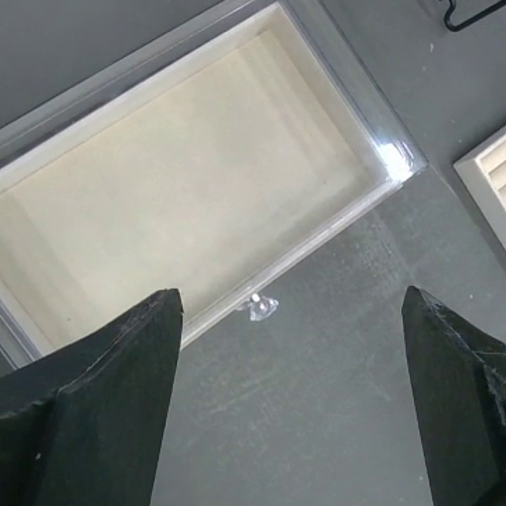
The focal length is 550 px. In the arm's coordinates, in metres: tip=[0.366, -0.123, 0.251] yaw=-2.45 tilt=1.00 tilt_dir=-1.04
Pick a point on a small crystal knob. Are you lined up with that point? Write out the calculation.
Small crystal knob: at (261, 307)
Going straight down, the gripper lands at: (222, 299)
Offset right in the image ~ 0.025 m
Offset up in the image ~ -0.005 m
Image right, in the arm's axes = (cos(yaw), sin(yaw)) = (cos(-2.45), sin(-2.45)) = (-0.770, -0.638)
Image up, in the arm's axes = (-sin(yaw), cos(yaw)) = (0.638, -0.770)
Move = offset right * image right + offset up * image up = 0.025 * (-0.770, -0.638) + (-0.005) * (0.638, -0.770) = (-0.022, -0.012) m
Target = tip + move = (0.366, -0.123) + (-0.022, -0.012) = (0.344, -0.135) m
Distance to move = sqrt((-0.022)**2 + (-0.012)**2) = 0.025 m
Lined up (within 0.02 m)? 0.025 >= 0.02, so no
